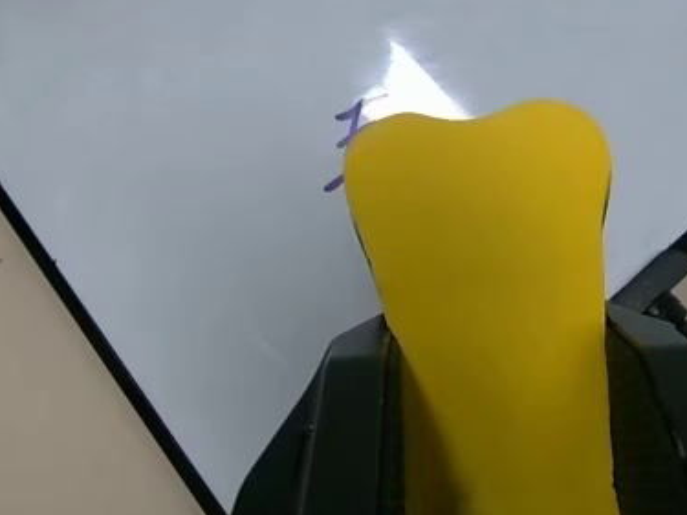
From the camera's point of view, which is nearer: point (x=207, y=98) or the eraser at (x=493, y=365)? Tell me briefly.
The eraser at (x=493, y=365) sits closer.
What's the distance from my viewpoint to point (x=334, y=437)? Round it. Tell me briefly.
Around 7 centimeters.
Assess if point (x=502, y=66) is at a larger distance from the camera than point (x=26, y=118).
no
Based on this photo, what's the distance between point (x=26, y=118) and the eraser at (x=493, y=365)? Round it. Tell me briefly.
About 20 centimeters apart.
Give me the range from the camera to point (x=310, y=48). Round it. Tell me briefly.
22 centimeters.
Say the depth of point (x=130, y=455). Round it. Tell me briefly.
Approximately 21 centimeters.
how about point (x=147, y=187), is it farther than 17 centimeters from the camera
yes
